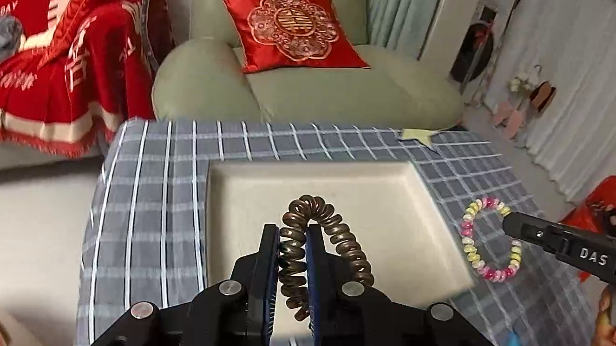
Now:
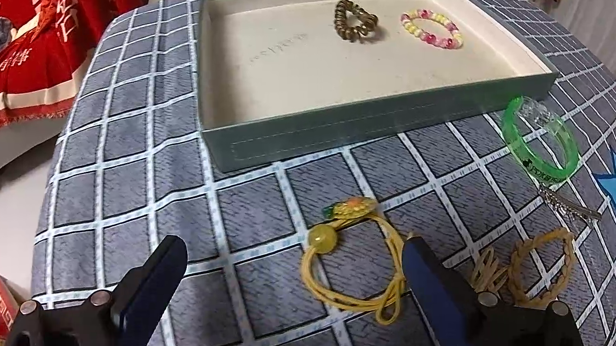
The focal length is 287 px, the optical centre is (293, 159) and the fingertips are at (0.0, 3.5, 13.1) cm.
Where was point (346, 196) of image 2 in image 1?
out of view
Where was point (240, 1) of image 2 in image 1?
[240, 171]
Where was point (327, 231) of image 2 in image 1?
out of view
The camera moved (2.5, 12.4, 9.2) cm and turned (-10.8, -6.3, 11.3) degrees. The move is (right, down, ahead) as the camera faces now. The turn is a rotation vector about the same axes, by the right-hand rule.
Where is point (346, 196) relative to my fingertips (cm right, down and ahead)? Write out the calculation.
Same point in image 1: out of view, so can't triangulate
Depth by eye ≈ 14.5 cm
Right of the camera = (x − centre x) × depth ÷ focal length = (346 − 293) × 14.5 ÷ 287 = 2.7 cm
Down from the camera = (y − centre y) × depth ÷ focal length = (196 − 159) × 14.5 ÷ 287 = 1.9 cm
Offset = (right, down, depth) − fingertips = (2.7, 1.9, 14.5) − (0.0, 3.5, 13.1) = (2.7, -1.6, 1.4) cm
Between the fingers? no
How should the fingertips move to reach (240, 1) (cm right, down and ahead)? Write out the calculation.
Same point in image 1: (240, 171)
Lens distortion: too large to triangulate
Depth by eye ≈ 26.7 cm
Right of the camera ≈ -5.6 cm
Down from the camera ≈ -16.7 cm
Offset = (right, down, depth) − fingertips = (-5.6, -16.7, 26.7) − (0.0, 3.5, 13.1) = (-5.6, -20.2, 13.6) cm
Between the fingers? no
